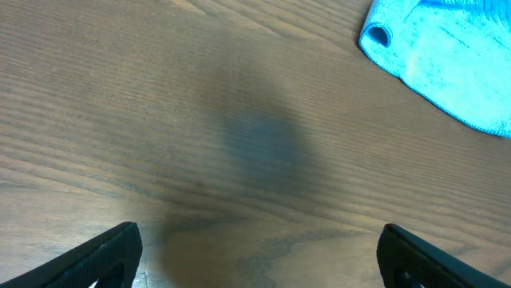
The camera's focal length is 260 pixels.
What move in the plane perpendicular to the gripper's axis makes the tool tip face the cloth at <437, 41> head-on?
=> 22.3 centimetres to the right / 4.7 centimetres up
Along the gripper's pointing direction, would the cloth at <437, 41> lie beyond a 36 centimetres advance? Reply YES or NO.
=> NO
